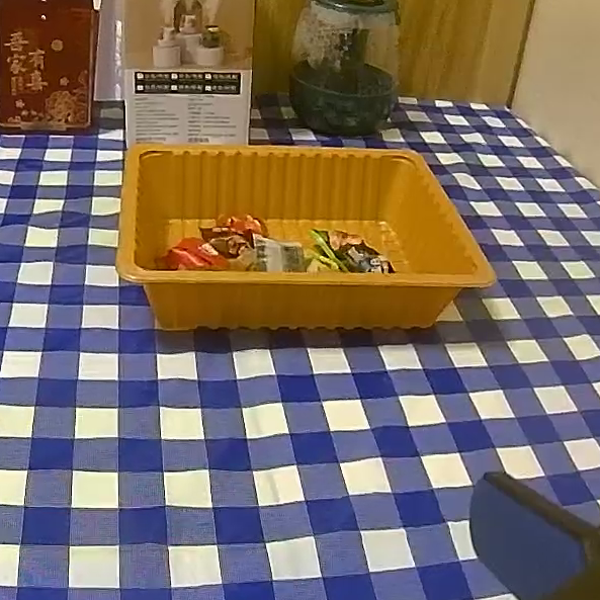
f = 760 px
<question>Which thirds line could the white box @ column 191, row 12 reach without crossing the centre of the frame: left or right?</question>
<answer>left</answer>
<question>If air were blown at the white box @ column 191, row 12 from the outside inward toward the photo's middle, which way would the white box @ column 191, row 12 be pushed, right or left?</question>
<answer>right</answer>
